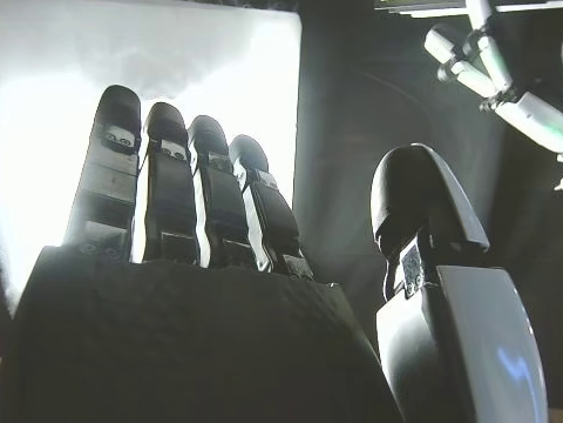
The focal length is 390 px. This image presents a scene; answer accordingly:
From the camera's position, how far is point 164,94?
21.53 inches

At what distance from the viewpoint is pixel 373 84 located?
2.916ft

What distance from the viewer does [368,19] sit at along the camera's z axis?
2.748ft

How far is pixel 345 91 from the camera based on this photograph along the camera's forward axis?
0.90 meters

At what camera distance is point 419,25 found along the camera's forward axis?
0.83 metres

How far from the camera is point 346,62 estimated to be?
2.878 ft

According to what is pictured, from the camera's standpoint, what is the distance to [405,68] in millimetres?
869

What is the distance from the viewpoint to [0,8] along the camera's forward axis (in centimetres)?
40.6

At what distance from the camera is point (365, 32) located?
33.44 inches

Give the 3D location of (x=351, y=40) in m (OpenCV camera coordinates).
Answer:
(0.152, -0.369, 0.859)
